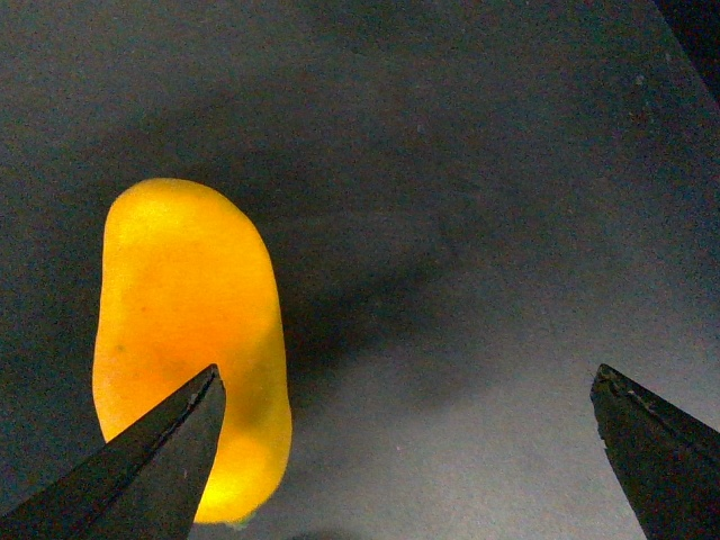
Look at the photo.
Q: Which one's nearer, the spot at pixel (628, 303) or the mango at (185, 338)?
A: The mango at (185, 338)
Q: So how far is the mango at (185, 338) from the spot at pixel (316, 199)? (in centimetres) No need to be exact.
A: 9 centimetres
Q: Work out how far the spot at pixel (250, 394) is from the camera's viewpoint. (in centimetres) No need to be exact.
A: 13 centimetres
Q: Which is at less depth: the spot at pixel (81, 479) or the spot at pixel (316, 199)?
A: The spot at pixel (81, 479)
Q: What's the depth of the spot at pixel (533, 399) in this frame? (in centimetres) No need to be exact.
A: 18 centimetres
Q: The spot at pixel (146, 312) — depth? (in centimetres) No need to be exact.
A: 13 centimetres
